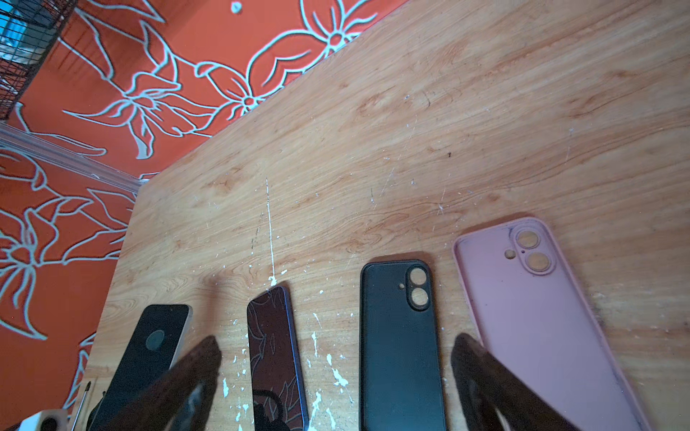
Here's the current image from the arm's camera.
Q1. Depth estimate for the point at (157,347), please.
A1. 30.0 centimeters.

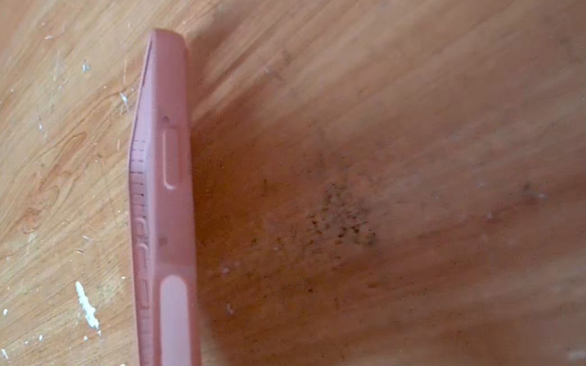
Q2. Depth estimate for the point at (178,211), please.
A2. 8.4 centimeters.

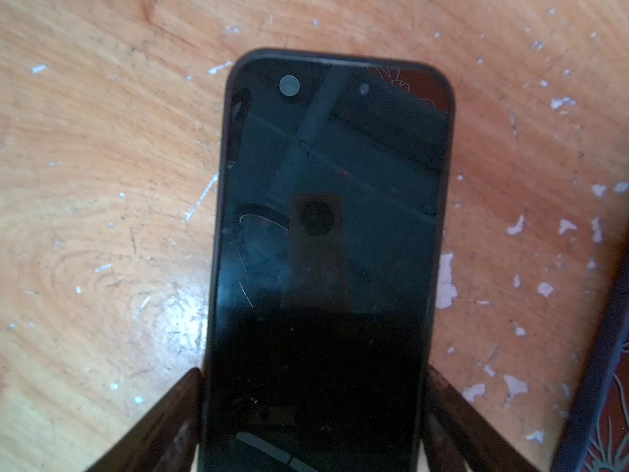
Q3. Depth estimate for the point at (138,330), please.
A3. 9.8 centimeters.

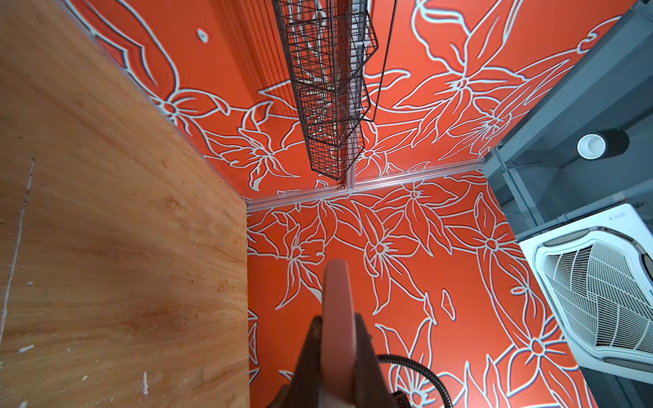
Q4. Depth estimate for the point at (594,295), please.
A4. 158.3 centimeters.

